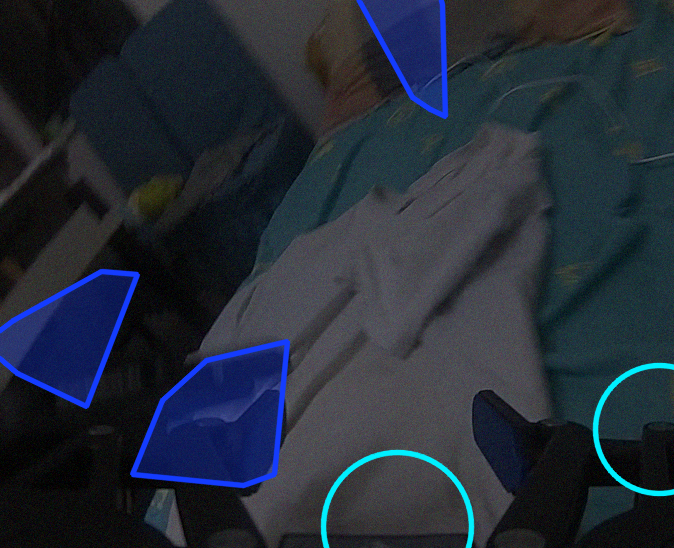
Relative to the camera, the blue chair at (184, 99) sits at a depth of 142 centimeters.
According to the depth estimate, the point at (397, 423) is 36 centimeters from the camera.
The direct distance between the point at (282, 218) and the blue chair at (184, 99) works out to 83 centimeters.
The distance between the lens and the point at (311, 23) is 126 centimeters.
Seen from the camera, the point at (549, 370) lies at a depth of 33 centimeters.
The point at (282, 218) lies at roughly 84 centimeters from the camera.
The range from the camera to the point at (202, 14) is 128 centimeters.
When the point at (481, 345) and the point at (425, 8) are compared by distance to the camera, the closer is the point at (481, 345).
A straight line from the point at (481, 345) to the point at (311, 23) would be 119 centimeters long.
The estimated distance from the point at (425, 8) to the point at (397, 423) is 89 centimeters.
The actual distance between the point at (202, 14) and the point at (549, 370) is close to 139 centimeters.
